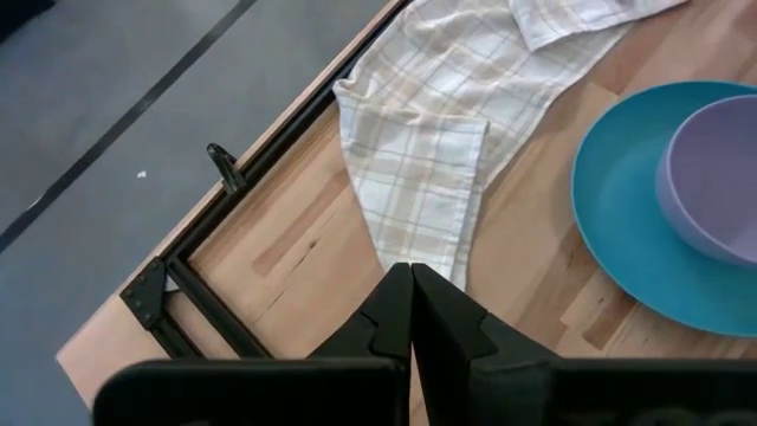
the plate at (x=700, y=290) approach-axis distance ahead of gripper: 8.4 inches
the plate at (x=700, y=290) L/R of the fingertips: Right
